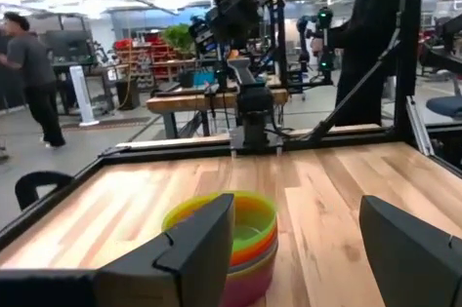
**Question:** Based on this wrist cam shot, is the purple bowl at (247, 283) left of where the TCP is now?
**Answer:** yes

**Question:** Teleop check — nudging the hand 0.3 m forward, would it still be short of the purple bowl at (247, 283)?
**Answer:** no

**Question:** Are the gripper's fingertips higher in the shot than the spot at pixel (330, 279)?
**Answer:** yes

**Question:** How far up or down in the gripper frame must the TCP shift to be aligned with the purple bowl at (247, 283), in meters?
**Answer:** 0.161 m down

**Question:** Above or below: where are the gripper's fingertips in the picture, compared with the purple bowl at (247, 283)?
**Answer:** above

